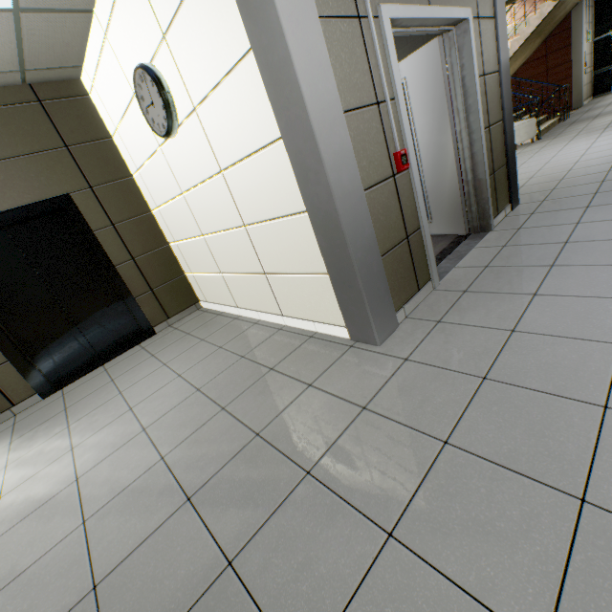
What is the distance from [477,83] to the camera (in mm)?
3102

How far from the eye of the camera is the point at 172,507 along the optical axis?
5.58 ft

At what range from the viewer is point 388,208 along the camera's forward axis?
2355 mm

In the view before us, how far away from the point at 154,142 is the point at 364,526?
3.87 metres

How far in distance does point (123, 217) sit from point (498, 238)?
15.6 ft

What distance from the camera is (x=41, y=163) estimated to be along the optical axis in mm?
3643

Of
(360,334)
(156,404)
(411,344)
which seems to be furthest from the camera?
(156,404)

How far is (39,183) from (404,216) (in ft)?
13.8

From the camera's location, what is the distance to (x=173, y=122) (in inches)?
108

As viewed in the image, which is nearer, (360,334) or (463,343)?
(463,343)

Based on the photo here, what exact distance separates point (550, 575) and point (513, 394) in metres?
0.80

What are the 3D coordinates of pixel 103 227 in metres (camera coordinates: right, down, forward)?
(-2.70, -1.05, 4.09)

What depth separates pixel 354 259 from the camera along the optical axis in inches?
82.8

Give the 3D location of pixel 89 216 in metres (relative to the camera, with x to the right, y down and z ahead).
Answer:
(-2.82, -1.16, 3.98)

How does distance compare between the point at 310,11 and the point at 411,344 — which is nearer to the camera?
the point at 310,11

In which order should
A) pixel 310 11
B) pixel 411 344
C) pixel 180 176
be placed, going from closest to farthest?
pixel 310 11
pixel 411 344
pixel 180 176

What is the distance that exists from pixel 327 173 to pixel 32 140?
153 inches

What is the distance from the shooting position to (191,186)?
324 centimetres

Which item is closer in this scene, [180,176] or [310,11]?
[310,11]

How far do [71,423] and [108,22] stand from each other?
12.3ft

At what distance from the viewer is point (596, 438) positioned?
1.28 metres

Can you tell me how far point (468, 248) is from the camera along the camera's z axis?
3.47 m

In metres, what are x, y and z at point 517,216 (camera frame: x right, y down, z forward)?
(2.63, -1.11, 3.80)
